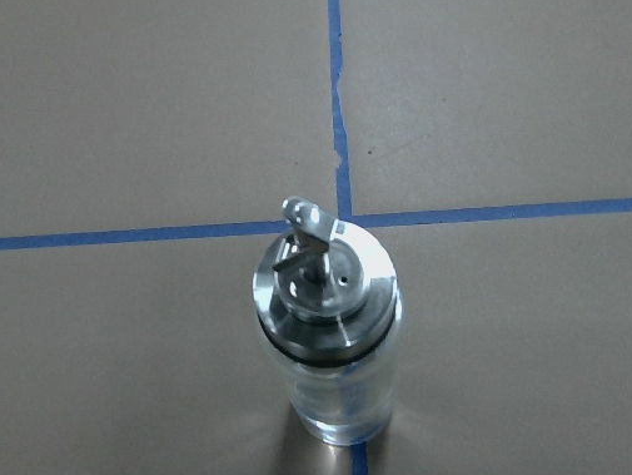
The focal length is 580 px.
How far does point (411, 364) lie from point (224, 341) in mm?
119

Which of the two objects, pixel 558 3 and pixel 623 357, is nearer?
pixel 623 357

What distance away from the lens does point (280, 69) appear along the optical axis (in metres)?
0.473

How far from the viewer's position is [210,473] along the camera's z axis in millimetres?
334

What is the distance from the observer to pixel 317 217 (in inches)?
6.78

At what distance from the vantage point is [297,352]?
0.673ft

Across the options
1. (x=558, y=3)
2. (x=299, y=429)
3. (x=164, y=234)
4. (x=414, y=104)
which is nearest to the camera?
(x=299, y=429)

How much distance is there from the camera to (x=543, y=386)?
0.346 meters

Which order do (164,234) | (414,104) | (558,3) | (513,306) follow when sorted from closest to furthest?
(513,306), (164,234), (414,104), (558,3)

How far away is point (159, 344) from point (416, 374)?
165 mm

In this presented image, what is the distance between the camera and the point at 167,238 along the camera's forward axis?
40.8 centimetres

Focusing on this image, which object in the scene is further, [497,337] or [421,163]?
[421,163]

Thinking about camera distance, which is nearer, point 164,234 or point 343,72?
point 164,234

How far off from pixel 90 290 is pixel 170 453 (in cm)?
12.6

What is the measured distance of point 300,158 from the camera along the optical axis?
0.432 meters

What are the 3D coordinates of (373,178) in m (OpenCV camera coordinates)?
(0.041, -0.042, 0.421)

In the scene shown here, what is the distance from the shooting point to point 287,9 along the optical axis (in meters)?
0.504

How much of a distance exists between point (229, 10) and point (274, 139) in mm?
146

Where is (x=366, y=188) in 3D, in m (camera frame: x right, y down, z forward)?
(0.036, -0.035, 0.417)

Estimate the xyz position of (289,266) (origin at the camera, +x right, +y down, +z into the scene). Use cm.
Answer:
(-0.9, 1.0, 19.4)

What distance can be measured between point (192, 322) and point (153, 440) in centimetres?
7.6

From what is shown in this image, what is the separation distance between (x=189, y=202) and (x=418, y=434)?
0.223m

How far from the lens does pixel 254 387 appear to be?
0.355 m
